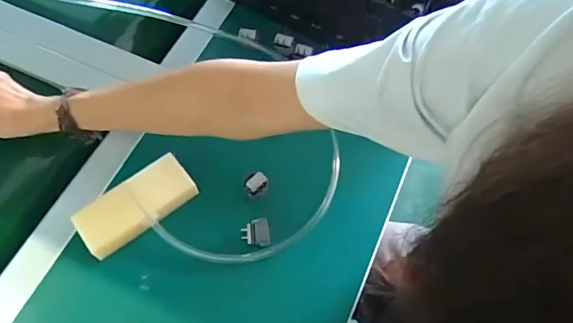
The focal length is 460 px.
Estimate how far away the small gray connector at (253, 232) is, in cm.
47.7
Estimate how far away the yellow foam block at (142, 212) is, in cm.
47.6
